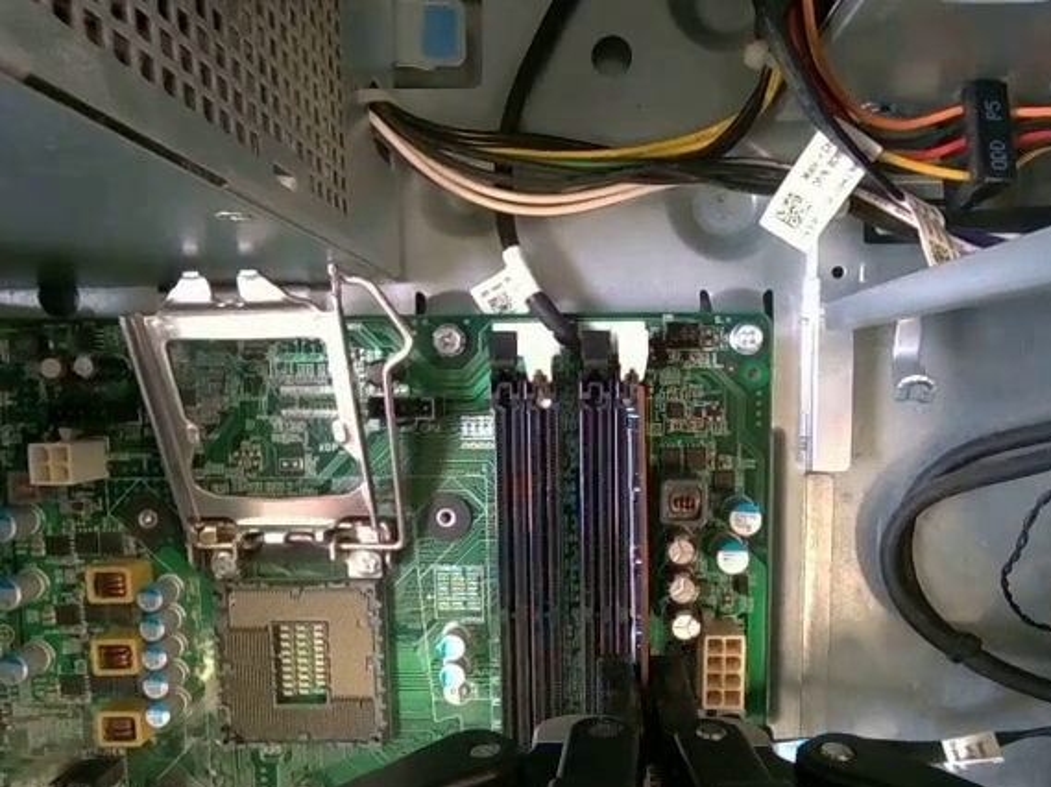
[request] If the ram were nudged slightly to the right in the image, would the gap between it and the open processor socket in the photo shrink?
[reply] no
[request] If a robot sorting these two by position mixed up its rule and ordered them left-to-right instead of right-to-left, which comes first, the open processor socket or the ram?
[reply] the open processor socket
